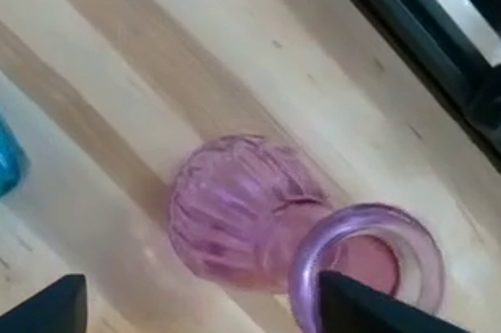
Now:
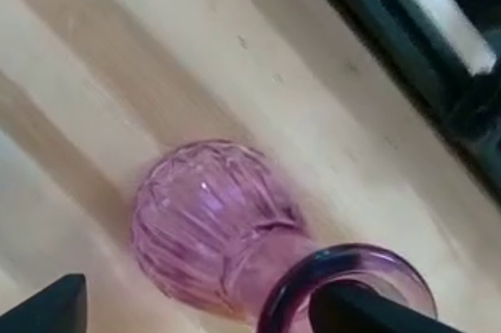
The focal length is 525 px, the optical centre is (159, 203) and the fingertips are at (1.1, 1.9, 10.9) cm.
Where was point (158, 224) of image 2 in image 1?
[196, 204]
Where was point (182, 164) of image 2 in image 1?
[219, 152]
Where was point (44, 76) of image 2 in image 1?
[96, 78]
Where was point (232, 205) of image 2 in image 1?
[263, 184]
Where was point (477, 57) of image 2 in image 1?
[496, 51]
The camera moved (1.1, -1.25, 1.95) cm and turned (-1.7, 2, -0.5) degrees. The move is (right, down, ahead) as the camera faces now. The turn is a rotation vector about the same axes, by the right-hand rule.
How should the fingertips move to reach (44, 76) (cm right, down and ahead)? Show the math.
In image 1: (96, 78)
Lens distortion: small
With the camera's turn undone = (96, 78) rotated by (1.7, -2, 0.5) degrees = (78, 60)
Disparity in x = 78 - 44 = 34 px
Pixels from centre = 78 - 159 = -81 px
Depth = (focal length * move right - pixels from centre * move ahead) / disparity = (525 * 1.1 - (-81) * 1.95) / 34 = (577.5 - (-157.95)) / 34 = 735.45 / 34 = 21.6 cm
Right of the camera = (x - centre x) * depth / focal length = (44 - 159) * 21.6 / 525 = -4.7 cm
Down from the camera = (y - centre y) * depth / focal length = (76 - 203) * 21.6 / 525 = -5.2 cm
Offset = (right, down, depth) - fingertips = (-4.7, -5.2, 21.6) - (1.1, 1.9, 10.9) = (-5.8, -7.1, 10.7) cm
If I closed now, would that point be between the fingertips? no
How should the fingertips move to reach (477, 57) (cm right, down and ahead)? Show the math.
In image 1: (496, 51)
Lens distortion: small
With the camera's turn undone = (496, 51) rotated by (1.7, -2, 0.5) degrees = (475, 40)
Disparity in y = 40 - 57 = -17 px
Pixels from centre = 40 - 203 = -163 px
Depth = (focal length * move down - pixels from centre * move ahead) / disparity = (525 * (-1.25) - (-163) * 1.95) / (-17) = (-656.25 - (-317.85)) / (-17) = -338.4 / (-17) = 19.9 cm
Right of the camera: about 12.2 cm
Down from the camera: about -5.6 cm
Offset = (right, down, depth) - fingertips = (12.2, -5.6, 19.9) - (1.1, 1.9, 10.9) = (11.1, -7.5, 9.0) cm
If I closed now, would that point be between the fingertips? no
